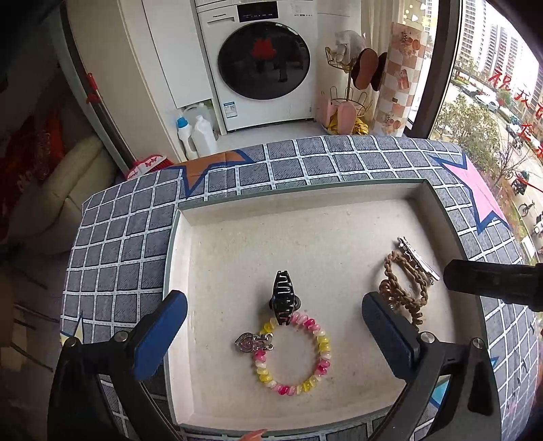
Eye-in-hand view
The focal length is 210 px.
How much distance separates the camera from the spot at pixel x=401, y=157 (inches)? The spot at pixel x=401, y=157 sits about 10.5 in away.
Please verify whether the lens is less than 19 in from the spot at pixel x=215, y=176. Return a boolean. True
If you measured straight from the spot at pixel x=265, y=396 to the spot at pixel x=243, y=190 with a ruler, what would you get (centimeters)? approx 22.6 cm
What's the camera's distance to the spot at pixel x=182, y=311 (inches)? 3.9 in.
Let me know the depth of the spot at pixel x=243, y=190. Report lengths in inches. Its depth is about 10.0 in.
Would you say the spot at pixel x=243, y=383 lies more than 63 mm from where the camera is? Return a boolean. True
